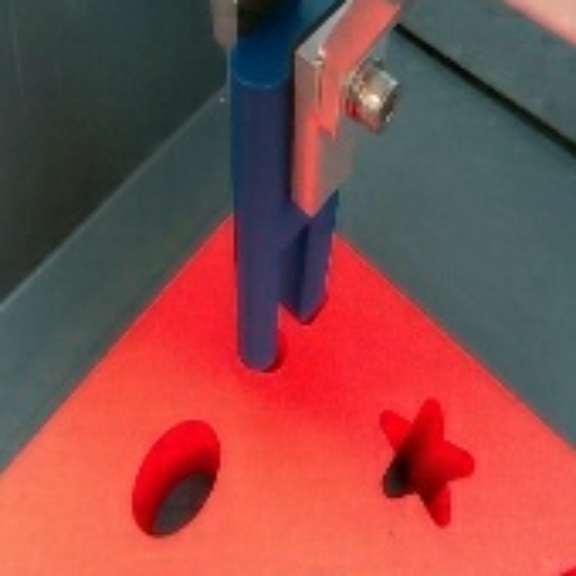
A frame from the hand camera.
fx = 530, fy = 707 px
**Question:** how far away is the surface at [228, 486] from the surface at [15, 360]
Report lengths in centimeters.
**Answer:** 13.5 centimeters

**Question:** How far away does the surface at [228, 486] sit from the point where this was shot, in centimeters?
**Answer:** 19.7 centimeters

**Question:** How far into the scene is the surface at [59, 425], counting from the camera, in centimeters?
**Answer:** 20.0 centimeters

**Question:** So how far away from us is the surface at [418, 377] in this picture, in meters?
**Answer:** 0.222 meters

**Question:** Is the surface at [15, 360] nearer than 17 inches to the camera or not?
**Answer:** Yes

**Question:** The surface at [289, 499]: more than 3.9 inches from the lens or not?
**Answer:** Yes

